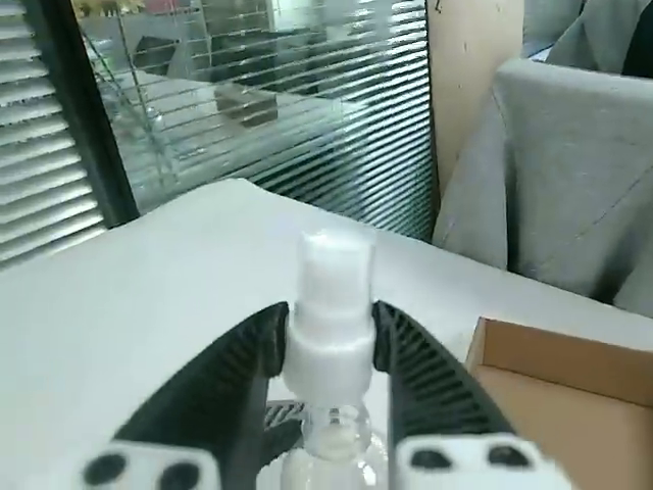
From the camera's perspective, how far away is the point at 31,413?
385mm

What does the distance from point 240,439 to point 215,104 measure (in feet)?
2.366

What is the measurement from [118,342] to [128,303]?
2.56 inches

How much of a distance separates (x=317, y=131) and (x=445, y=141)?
436 mm

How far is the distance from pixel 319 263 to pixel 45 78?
57.5 centimetres

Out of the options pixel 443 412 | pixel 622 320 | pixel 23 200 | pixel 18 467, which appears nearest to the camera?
pixel 443 412

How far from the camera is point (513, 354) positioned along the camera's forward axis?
1.231ft

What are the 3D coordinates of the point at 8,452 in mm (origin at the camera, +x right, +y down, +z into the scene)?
(-253, 161, 353)

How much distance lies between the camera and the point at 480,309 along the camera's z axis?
46.7cm

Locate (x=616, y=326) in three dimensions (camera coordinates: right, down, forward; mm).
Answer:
(265, 76, 435)

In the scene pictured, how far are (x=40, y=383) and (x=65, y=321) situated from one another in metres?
0.089

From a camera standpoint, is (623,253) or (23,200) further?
(23,200)

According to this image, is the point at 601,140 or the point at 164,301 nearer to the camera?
the point at 601,140

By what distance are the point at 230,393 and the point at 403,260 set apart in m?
0.468

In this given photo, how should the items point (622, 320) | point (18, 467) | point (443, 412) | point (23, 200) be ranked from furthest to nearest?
point (23, 200) > point (622, 320) > point (18, 467) > point (443, 412)

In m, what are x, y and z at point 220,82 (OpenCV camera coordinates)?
(-0.182, -0.258, 0.732)

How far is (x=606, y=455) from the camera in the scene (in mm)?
316

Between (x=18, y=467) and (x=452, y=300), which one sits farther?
(x=452, y=300)

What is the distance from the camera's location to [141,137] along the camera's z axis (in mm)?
662

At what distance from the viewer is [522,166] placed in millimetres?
468

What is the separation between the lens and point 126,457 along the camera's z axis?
0.070 metres

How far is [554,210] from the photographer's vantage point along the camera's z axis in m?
0.458

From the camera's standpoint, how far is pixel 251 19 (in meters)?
0.732
